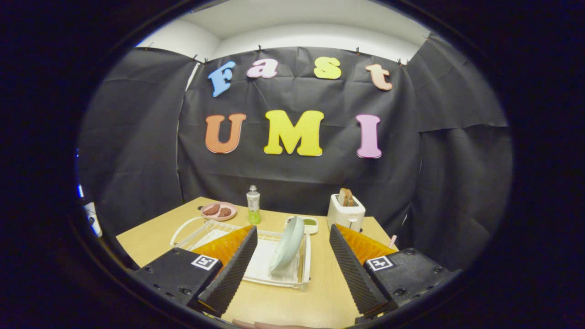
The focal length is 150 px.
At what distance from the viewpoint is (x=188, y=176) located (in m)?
0.914

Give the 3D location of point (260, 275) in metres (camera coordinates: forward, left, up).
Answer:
(0.312, 0.110, -0.369)

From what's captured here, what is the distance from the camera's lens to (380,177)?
845mm

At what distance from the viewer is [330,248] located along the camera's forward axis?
497 mm

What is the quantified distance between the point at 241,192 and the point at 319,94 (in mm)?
896

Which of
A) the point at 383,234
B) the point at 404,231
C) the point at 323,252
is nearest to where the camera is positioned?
the point at 323,252

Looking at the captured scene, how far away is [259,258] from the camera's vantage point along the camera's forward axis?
0.404 meters

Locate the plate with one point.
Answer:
[288, 249]

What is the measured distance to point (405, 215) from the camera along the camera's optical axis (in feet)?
2.694

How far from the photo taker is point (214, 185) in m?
0.922

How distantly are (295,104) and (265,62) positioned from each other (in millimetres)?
524

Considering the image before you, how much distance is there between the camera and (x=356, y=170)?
2.819 feet

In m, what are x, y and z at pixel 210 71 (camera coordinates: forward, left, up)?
(0.831, 0.752, 0.965)

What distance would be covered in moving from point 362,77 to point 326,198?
39.59 inches

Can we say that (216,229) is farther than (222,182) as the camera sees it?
No

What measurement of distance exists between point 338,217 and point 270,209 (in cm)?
50.8

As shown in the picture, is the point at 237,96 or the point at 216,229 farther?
the point at 237,96

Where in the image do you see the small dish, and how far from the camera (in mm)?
[311,222], 711 mm

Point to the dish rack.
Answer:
[283, 273]

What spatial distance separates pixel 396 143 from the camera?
2.644 feet
